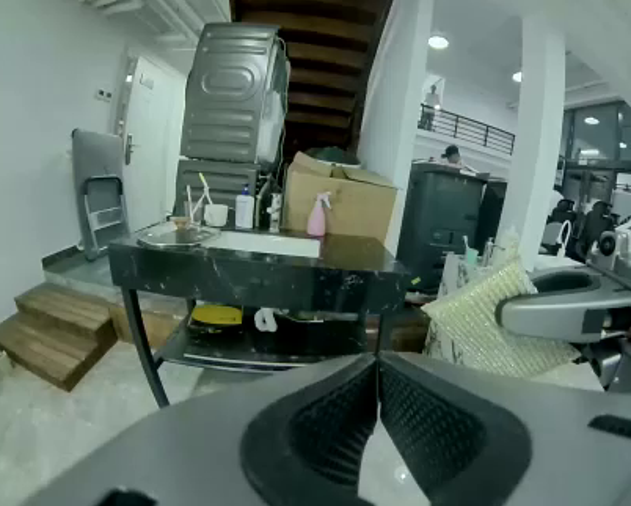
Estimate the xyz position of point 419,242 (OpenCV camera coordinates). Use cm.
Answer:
(70.5, -6.7, 150.1)

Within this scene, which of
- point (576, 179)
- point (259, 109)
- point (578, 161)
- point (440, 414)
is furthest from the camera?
point (576, 179)

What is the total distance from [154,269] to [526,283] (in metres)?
0.913

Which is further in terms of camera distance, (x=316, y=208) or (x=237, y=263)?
(x=316, y=208)

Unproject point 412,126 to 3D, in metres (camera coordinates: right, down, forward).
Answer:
(0.545, -0.755, 1.207)

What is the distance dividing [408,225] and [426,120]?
316.8 cm

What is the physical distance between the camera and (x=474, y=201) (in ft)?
4.673

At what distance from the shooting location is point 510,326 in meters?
0.128

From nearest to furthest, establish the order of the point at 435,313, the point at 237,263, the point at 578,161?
the point at 435,313 → the point at 237,263 → the point at 578,161

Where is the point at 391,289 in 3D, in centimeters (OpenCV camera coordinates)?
(24.0, 12.1, 72.7)

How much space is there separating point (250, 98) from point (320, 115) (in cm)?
163.6

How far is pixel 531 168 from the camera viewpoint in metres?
1.051

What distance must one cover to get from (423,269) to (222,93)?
1.717 metres

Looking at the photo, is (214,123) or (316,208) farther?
(214,123)

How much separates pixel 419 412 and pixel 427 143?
445.5 cm

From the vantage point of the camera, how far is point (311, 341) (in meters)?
1.150

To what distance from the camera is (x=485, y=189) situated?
1417 millimetres

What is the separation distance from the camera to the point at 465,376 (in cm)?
6.9

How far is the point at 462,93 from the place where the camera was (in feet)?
10.885

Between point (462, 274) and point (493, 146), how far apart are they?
14.582 ft

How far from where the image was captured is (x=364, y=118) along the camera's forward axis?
2476 millimetres

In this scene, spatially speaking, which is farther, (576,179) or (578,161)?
(576,179)

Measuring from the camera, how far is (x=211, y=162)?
1349 millimetres
